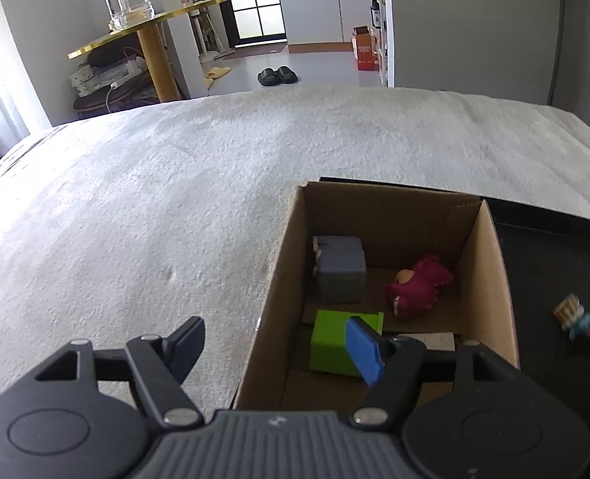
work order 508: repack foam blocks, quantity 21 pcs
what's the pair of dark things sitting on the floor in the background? they look like a pair of dark slippers or shoes.
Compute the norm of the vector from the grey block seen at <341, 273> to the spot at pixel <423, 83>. 157.2 centimeters
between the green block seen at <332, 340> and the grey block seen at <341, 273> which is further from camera the grey block
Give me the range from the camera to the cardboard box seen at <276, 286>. 19.9 centimeters
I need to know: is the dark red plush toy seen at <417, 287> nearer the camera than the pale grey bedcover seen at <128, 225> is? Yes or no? yes
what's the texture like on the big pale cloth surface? soft and a bit wrinkled
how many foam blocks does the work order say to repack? 21 pcs
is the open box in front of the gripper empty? no, it has things in it
